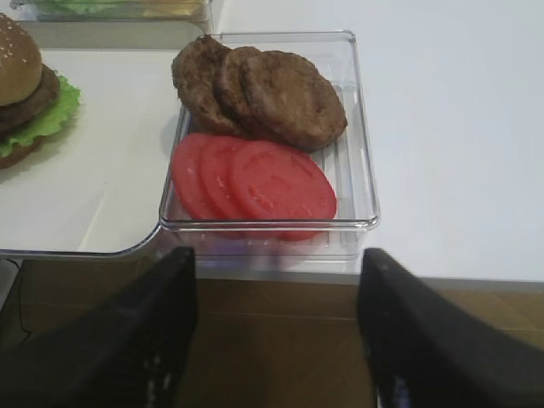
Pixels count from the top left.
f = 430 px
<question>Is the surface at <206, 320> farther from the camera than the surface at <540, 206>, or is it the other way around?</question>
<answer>surface at <206, 320></answer>
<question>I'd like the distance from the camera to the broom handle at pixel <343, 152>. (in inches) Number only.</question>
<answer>No broom handle in view.</answer>
